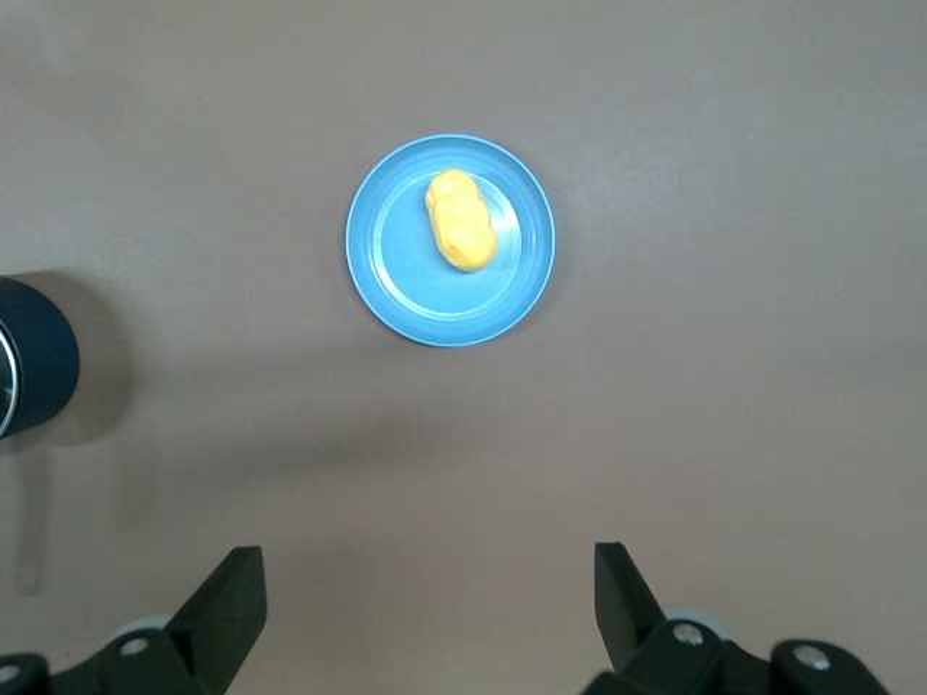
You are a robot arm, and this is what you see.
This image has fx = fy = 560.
> Standing equally far from each, which of the yellow potato or the plate at x=439, y=304 would call for the shorter focal length to fill the shot?
the plate
> Which would use up less space in a suitcase: the plate at x=439, y=304 or the yellow potato?
the yellow potato
